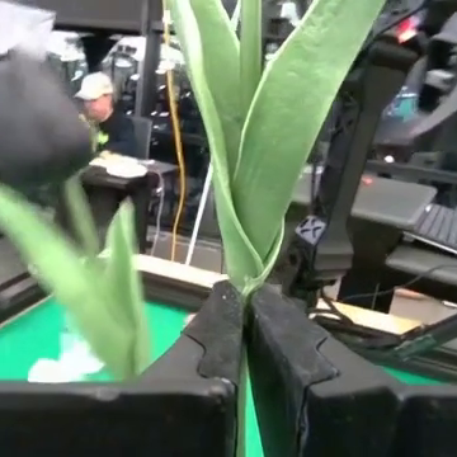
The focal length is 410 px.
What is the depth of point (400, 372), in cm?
54.3
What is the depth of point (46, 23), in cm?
305.1
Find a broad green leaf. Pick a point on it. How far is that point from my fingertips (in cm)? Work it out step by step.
Where the fingertips would meet: at (242, 304), depth ≈ 11.0 cm
Broad green leaf: at (309, 65), depth ≈ 9.5 cm
Ahead = object depth - fingertip depth = 9.5 - 11.0 = -1.5 cm
Right of the fingertips ≈ 1.4 cm
Down from the fingertips ≈ -5.8 cm
Distance = √(ahead² + right² + down²) = √((-1.5)² + 1.4² + (-5.8)²) = 6.2 cm
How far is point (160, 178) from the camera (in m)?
2.188
